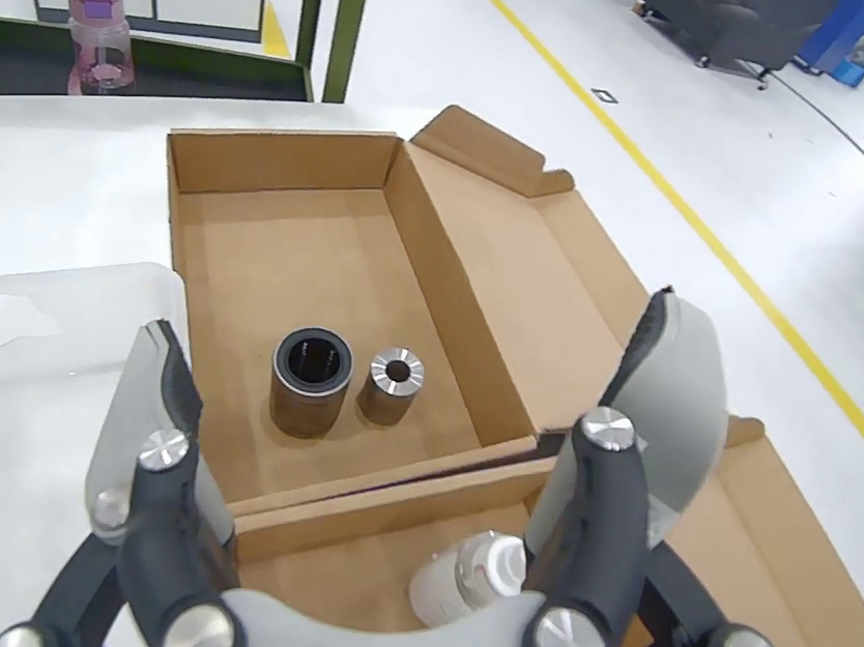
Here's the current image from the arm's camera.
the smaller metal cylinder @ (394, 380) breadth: 4 cm
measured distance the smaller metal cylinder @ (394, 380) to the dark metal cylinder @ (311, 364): 6 cm
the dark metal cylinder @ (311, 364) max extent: 8 cm
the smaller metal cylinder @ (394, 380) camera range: 37 cm
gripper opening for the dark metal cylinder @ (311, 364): 5 cm
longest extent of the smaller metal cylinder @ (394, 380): 6 cm
